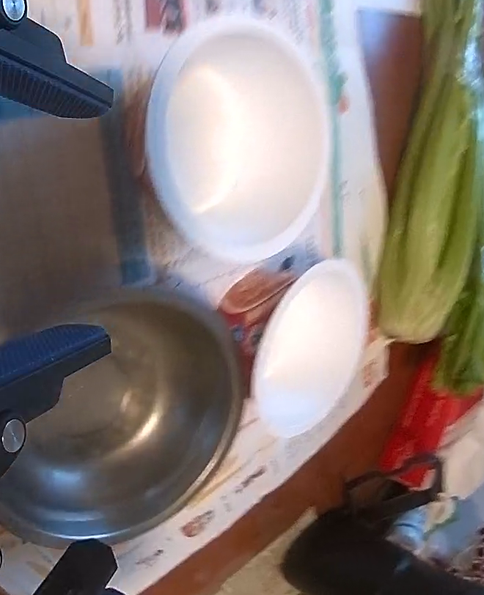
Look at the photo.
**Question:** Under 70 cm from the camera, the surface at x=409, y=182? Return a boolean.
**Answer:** true

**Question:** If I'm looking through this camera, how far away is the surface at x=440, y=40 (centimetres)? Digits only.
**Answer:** 34.9

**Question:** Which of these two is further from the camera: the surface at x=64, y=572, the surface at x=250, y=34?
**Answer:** surface at x=250, y=34

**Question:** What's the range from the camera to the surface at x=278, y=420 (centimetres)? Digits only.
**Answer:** 25.5

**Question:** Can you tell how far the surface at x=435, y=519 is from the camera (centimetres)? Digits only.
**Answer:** 59.5

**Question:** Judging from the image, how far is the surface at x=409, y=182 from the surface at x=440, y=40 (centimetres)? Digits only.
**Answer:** 14.9

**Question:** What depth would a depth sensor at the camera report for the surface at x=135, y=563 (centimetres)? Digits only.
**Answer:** 28.6

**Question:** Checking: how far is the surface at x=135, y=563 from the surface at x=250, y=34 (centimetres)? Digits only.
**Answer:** 34.2

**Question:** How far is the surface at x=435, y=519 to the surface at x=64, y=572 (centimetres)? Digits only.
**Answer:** 63.8

